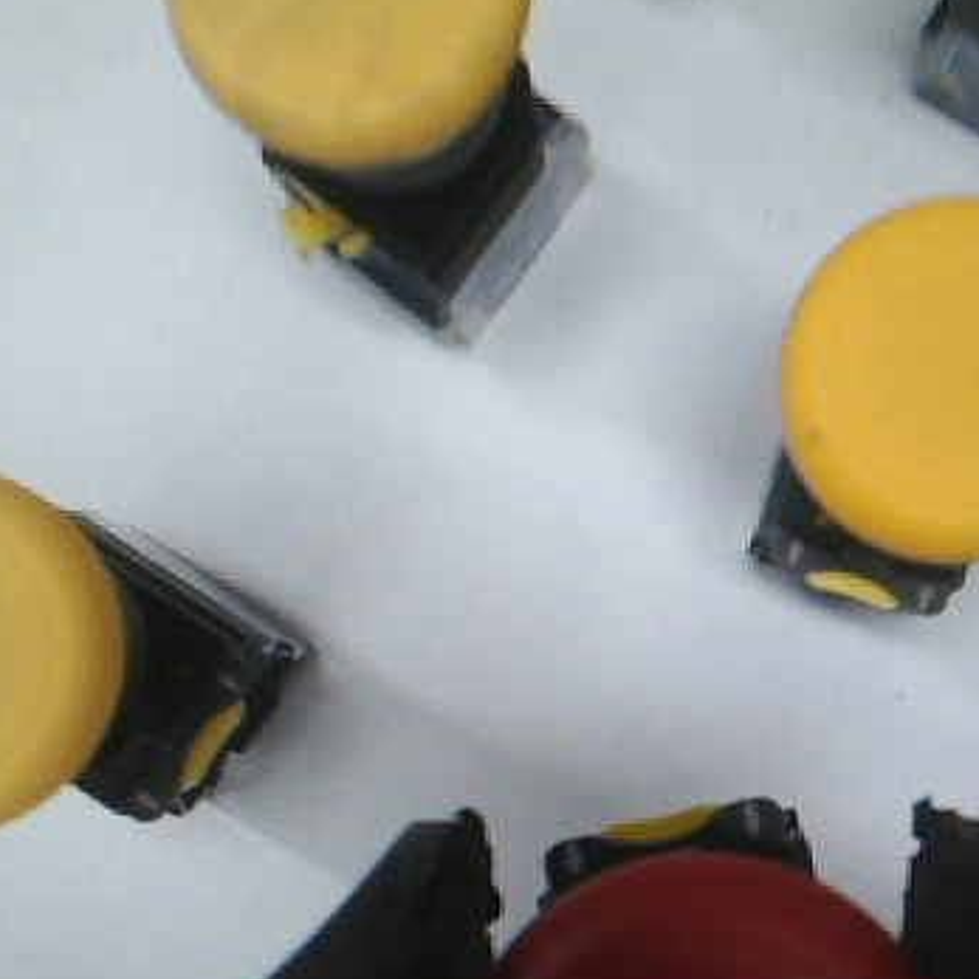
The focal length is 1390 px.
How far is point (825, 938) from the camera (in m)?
0.104
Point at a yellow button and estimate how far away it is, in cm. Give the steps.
Position in the image: (957, 365)
Endpoints: (960, 198), (960, 562)
Size in pixels = 562 - 198 = 364 px
Actual size: about 3.9 cm
Distance = focal length * actual size / size in pixels = 1390 * 3.9 / 364 = 14.9 cm
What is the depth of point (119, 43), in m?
0.224
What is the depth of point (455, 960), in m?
0.099
